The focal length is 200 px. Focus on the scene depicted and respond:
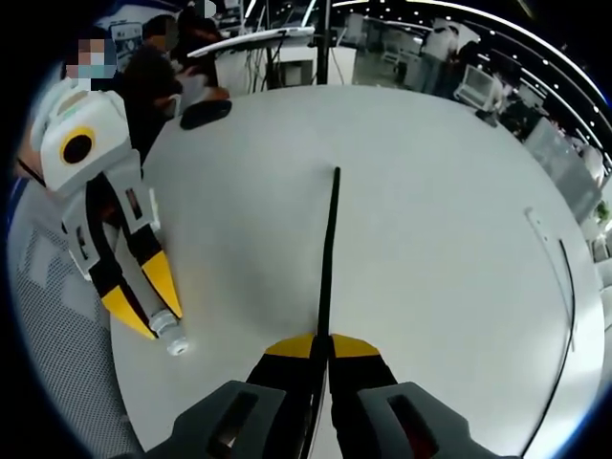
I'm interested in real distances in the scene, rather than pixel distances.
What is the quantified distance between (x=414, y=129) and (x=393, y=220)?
0.22 m

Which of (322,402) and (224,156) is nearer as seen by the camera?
(322,402)

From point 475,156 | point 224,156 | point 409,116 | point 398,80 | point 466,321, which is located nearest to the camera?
point 466,321

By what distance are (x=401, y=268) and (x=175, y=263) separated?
190 millimetres

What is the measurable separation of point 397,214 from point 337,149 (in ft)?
0.36

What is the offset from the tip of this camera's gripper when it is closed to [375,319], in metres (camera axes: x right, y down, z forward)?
(0.038, -0.004, 0.004)

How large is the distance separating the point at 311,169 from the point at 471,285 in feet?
0.65

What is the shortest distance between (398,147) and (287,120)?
0.17 meters

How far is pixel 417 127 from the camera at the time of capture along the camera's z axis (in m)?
0.29

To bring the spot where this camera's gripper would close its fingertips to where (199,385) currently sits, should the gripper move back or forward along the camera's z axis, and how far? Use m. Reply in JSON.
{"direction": "back", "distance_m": 0.029}

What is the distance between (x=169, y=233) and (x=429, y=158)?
1.079 feet

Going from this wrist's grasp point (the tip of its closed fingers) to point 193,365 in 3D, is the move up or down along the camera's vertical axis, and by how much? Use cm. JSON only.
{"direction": "down", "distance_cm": 3.0}

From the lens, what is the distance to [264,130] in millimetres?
251

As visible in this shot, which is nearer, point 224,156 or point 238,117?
point 224,156

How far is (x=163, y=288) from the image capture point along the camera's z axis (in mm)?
108

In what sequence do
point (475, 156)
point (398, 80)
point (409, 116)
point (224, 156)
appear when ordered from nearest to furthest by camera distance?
point (224, 156), point (475, 156), point (409, 116), point (398, 80)

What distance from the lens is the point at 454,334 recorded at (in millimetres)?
120

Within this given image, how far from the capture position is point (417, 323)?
0.416ft

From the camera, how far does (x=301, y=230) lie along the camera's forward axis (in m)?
0.17

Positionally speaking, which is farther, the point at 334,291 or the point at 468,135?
the point at 468,135

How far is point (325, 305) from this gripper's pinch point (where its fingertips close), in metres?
0.02

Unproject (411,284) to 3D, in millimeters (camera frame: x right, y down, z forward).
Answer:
(75, 37, 143)

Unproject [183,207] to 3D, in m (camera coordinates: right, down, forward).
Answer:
(-0.136, -0.031, 0.176)

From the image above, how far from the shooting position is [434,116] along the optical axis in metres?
0.34

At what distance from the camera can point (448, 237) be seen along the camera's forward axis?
0.17 m

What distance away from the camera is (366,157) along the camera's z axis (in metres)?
0.22

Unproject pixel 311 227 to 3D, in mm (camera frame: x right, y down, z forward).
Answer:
(-3, -9, 168)
